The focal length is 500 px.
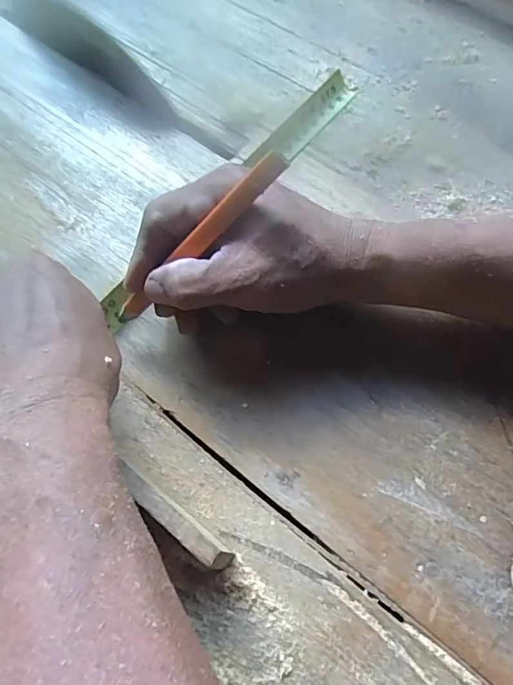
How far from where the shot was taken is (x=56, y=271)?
22.2 centimetres

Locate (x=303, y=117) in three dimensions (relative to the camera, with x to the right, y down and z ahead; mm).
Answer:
(34, -166, 368)

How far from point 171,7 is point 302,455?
0.41 m

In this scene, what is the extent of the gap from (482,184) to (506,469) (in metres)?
0.19

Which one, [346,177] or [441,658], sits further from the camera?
[346,177]

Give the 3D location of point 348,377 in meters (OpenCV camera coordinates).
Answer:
(0.054, 0.020, 0.292)

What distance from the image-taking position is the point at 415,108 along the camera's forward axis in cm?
37.1

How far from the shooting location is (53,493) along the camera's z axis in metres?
0.14

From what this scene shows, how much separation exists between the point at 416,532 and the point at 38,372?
19.9cm

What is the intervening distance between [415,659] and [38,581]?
19.3 centimetres

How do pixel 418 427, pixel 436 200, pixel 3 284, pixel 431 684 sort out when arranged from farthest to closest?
pixel 436 200
pixel 418 427
pixel 431 684
pixel 3 284

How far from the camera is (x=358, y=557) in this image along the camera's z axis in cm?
25.5

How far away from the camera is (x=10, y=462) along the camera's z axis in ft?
0.50

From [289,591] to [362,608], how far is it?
0.120ft

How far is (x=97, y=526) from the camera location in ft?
0.45

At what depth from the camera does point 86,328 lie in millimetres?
211

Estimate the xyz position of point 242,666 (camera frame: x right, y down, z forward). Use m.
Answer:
(-0.007, 0.154, 0.238)

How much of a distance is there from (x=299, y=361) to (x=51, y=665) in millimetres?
206

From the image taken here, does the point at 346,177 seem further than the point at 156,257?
Yes

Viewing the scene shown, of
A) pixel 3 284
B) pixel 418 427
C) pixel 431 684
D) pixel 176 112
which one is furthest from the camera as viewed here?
pixel 176 112

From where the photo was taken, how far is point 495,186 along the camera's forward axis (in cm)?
34.0

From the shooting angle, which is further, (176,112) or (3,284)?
(176,112)

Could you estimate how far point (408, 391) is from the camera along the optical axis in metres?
0.29
